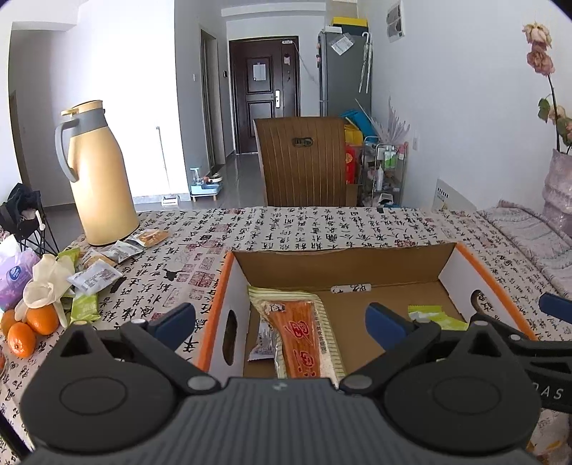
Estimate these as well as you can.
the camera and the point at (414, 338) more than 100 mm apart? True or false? false
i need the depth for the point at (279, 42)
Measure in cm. 360.1 cm
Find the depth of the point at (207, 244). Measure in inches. 19.2 in
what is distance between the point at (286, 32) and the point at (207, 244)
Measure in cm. 455.5 cm
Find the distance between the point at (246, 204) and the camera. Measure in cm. 259.0 cm
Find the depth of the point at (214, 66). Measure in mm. 3223 mm
